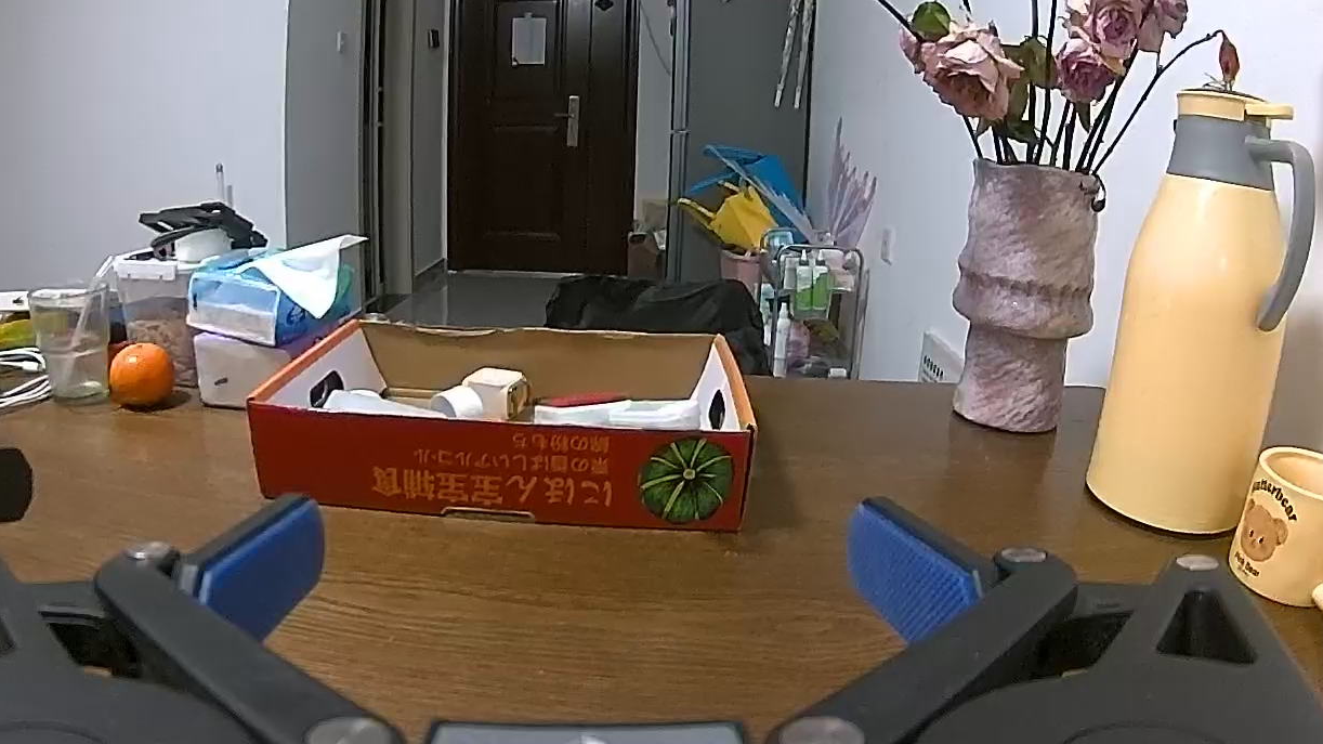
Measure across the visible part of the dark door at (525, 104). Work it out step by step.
Physical size ≈ 116.0 cm
Endpoints: (450, 103), (636, 106)
Size in the image = sqrt((636 - 450)^2 + (106 - 103)^2) = 186 px
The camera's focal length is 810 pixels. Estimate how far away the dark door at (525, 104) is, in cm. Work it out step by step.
Depth = focal length * physical size / size in the image = 810 * 116.0 / 186 = 505.2 cm
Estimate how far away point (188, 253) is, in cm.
71.9
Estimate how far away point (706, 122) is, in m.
3.15
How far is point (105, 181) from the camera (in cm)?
285.4
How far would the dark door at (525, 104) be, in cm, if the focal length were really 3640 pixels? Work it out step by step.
Depth = focal length * physical size / size in the image = 3640 * 116.0 / 186 = 2270.1 cm
